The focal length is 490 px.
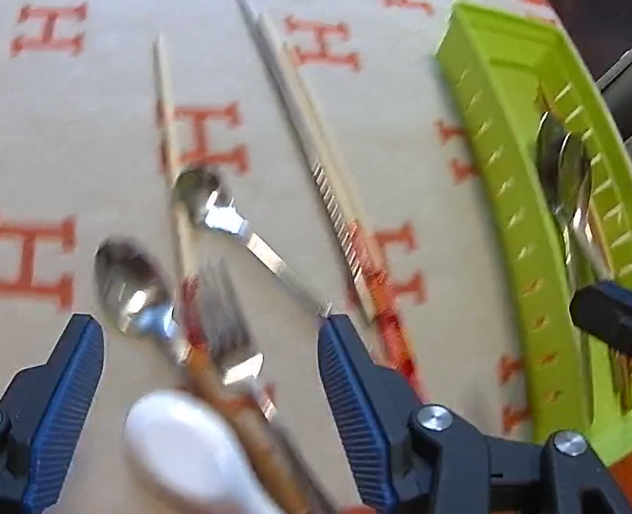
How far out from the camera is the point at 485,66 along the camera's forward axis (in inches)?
10.67

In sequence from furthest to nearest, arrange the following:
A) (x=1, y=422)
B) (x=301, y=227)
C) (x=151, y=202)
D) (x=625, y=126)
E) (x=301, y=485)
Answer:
1. (x=625, y=126)
2. (x=301, y=227)
3. (x=151, y=202)
4. (x=301, y=485)
5. (x=1, y=422)

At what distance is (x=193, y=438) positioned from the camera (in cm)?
18.3

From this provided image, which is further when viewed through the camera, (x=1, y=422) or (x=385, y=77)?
(x=385, y=77)

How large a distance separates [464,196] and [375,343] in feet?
0.365

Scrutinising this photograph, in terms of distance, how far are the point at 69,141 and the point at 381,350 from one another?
19.0 cm

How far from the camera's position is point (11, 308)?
0.607ft

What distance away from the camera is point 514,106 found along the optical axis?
1.096ft

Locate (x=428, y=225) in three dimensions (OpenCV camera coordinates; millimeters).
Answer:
(64, -16, 271)

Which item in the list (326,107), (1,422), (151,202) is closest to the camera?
(1,422)

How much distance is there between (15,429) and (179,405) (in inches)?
4.93

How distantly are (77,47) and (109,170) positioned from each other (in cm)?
8.8

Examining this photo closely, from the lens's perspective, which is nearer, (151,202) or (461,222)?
(151,202)

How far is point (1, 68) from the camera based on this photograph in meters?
0.219

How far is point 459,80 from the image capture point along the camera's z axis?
303mm

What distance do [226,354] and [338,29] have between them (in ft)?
0.739

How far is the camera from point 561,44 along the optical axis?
0.329m

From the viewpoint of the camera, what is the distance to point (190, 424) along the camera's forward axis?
18.5 centimetres

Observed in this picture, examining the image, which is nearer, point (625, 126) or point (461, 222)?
point (461, 222)

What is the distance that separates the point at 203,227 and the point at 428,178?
13.7cm

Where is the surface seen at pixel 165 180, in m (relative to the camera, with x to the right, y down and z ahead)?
(-0.074, -0.038, 0.230)

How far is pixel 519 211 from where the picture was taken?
0.862ft

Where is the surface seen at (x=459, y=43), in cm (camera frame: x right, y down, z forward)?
(10.2, -13.7, 29.4)
